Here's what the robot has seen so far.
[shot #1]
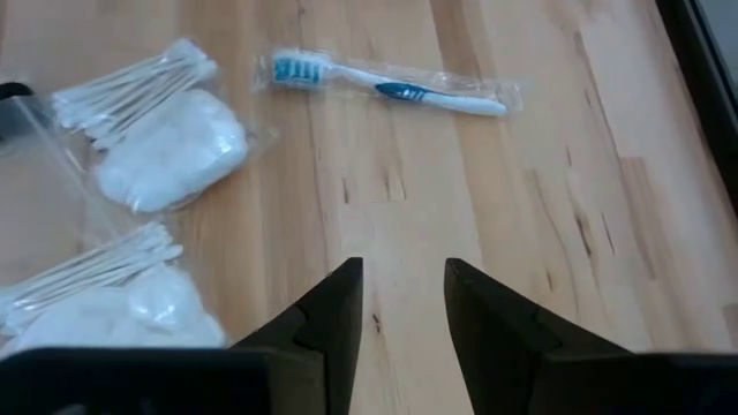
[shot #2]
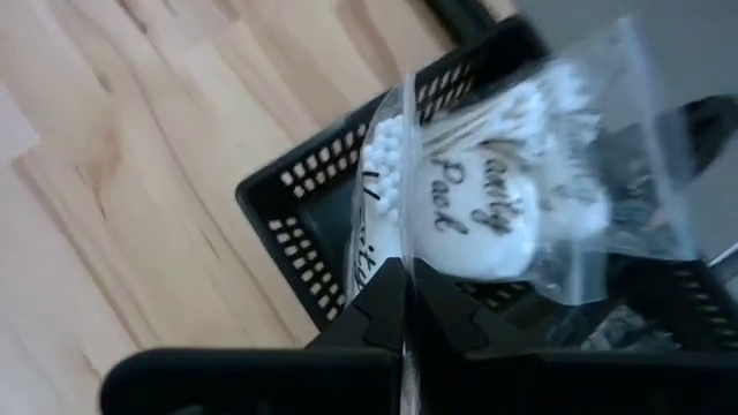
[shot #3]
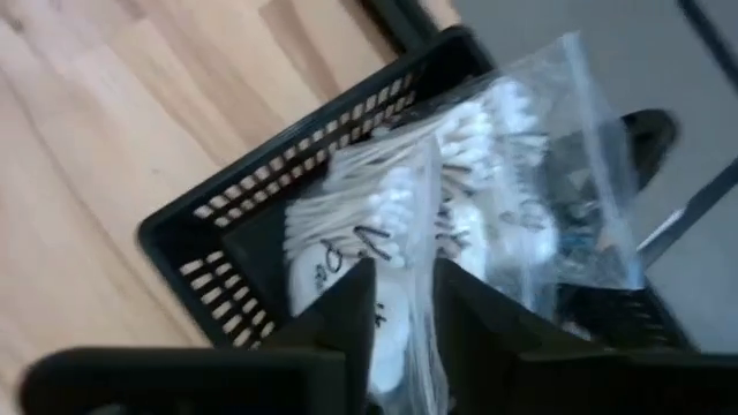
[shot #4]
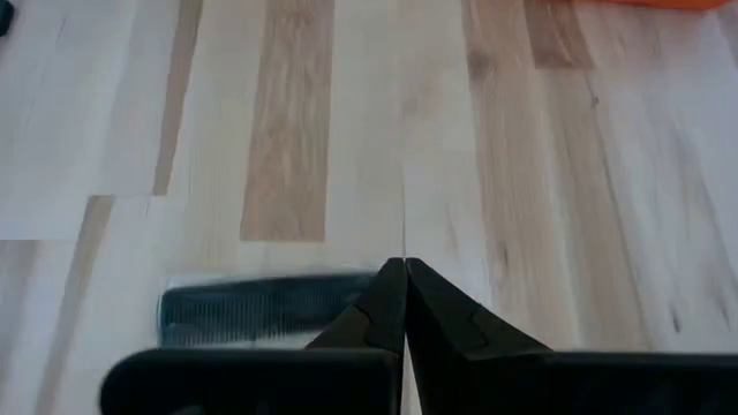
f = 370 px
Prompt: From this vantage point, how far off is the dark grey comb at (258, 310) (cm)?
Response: roughly 18.7 centimeters

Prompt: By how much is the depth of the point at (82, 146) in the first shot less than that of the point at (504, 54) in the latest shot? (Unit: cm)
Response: 4.1 centimeters

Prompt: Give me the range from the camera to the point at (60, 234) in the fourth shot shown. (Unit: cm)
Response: roughly 19.8 centimeters

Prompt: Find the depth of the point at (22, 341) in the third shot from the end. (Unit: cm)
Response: roughly 20.1 centimeters

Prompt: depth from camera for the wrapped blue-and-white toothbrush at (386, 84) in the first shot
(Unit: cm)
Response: roughly 24.5 centimeters

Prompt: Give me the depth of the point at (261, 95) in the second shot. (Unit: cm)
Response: roughly 21.8 centimeters

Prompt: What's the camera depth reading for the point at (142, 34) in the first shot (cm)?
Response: roughly 22.5 centimeters

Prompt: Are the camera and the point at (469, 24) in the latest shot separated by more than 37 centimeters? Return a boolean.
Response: false

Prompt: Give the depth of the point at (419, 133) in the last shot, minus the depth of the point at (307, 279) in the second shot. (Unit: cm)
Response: 5.2 centimeters

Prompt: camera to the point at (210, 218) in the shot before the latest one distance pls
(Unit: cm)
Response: roughly 16.0 centimeters

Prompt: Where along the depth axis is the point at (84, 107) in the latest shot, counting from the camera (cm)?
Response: roughly 22.4 centimeters

